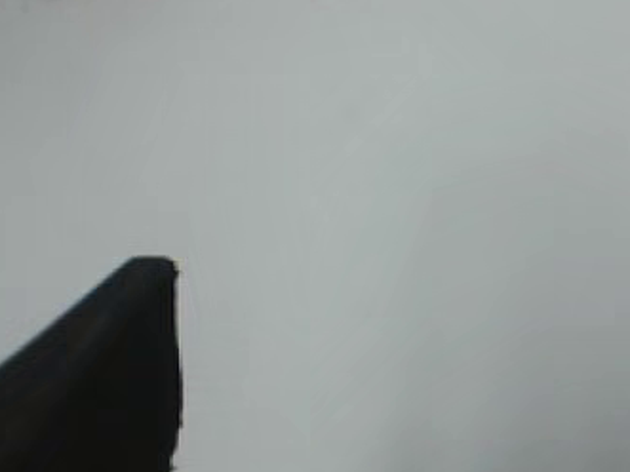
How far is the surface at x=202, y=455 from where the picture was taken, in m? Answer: Looks like 0.362 meters.
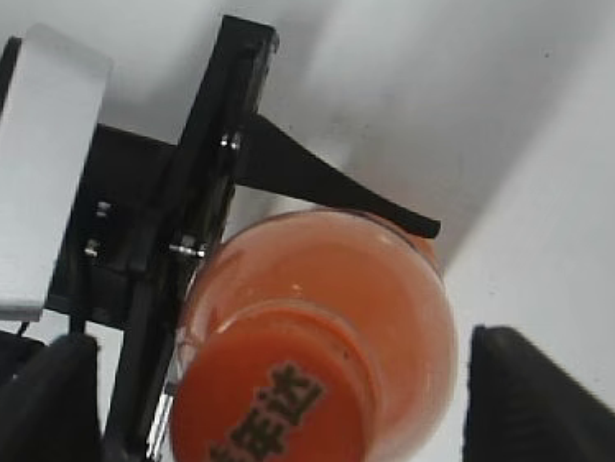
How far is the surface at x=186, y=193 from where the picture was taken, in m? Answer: Looks like 0.254 meters.
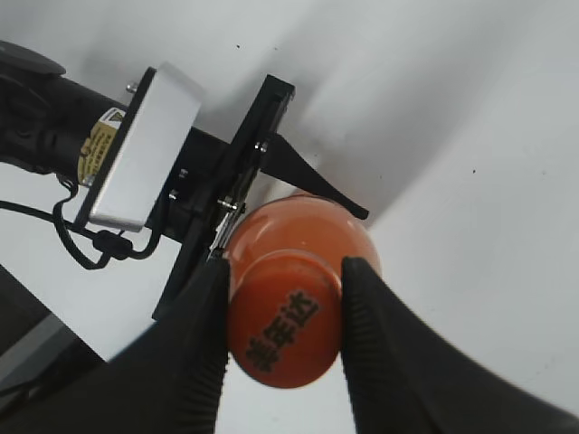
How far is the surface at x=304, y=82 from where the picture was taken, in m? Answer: Looks like 0.331 meters.
